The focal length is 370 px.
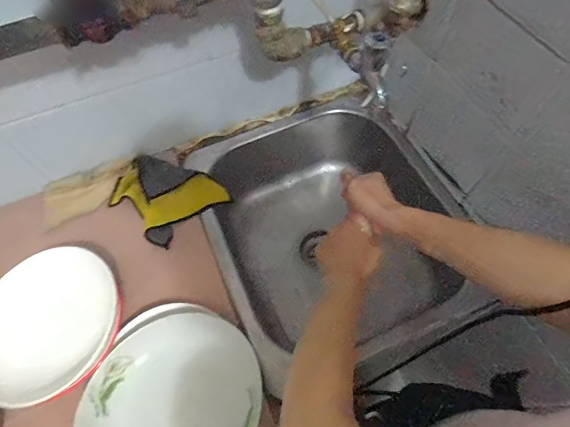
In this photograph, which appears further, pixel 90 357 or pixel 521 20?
pixel 90 357

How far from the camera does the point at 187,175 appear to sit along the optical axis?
610mm

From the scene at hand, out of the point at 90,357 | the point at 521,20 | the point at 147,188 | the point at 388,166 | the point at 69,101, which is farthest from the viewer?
the point at 388,166

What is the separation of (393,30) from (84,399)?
56.0 centimetres

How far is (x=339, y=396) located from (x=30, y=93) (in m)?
0.51

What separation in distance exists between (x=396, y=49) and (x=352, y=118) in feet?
0.46

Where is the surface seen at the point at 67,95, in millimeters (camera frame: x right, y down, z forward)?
(-293, -160, 505)

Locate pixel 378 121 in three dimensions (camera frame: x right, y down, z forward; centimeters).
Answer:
(15.9, -15.6, 63.6)

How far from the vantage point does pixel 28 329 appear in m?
0.43

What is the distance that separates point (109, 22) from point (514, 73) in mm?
420

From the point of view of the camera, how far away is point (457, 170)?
0.54 meters

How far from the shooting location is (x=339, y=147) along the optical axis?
2.302 feet

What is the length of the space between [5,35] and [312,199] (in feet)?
1.78

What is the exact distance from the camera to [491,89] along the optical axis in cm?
44.2

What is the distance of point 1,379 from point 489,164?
0.63 meters

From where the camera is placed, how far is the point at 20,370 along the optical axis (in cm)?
41.2

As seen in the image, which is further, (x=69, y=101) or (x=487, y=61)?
(x=69, y=101)

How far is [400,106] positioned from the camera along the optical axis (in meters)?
0.59

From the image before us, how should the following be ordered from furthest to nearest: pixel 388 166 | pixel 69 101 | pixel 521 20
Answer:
pixel 388 166 > pixel 69 101 > pixel 521 20

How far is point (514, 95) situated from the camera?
1.386 ft

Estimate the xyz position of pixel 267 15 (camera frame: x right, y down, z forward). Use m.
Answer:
(-0.019, -0.220, 0.414)

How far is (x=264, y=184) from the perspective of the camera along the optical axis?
751 mm

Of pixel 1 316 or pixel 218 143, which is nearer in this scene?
pixel 1 316
